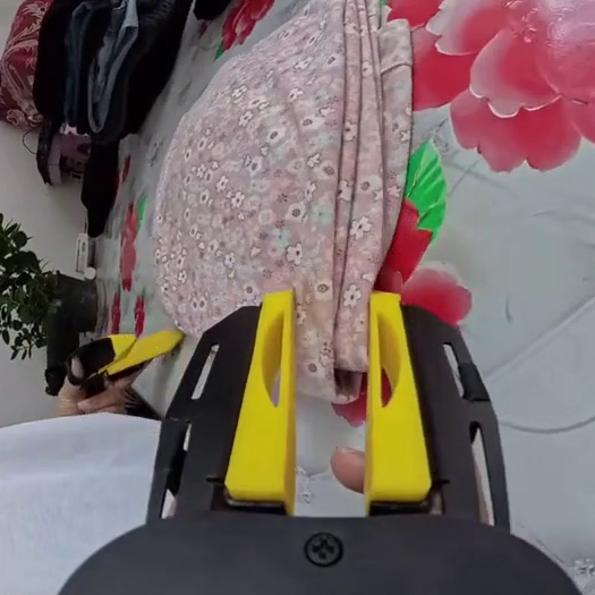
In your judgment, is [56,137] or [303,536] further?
[56,137]

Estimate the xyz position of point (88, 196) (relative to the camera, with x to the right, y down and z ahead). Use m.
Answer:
(-0.673, -0.326, 0.868)

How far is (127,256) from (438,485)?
73.7 centimetres

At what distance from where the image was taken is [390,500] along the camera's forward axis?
5.6 cm

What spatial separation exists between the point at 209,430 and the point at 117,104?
75.8 centimetres

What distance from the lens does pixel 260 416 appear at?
74mm

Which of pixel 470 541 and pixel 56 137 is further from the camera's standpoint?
pixel 56 137

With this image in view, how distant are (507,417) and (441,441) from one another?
0.276ft

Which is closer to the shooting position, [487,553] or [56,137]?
[487,553]

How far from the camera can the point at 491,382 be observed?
12.5 centimetres

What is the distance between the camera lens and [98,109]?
54.8cm

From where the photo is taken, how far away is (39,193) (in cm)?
104.6

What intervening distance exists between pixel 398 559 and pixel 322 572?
1.3 cm

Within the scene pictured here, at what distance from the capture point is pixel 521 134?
11.6 cm

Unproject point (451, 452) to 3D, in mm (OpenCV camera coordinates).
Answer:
(35, 35, 61)

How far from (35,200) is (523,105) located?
1.567 meters

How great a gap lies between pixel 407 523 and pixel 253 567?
0.027 metres

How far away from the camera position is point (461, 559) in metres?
0.038

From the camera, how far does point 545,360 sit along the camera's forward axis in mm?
108

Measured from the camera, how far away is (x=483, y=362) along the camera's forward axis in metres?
0.129

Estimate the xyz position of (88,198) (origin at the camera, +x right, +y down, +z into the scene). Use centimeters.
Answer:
(-67.8, -32.0, 87.5)
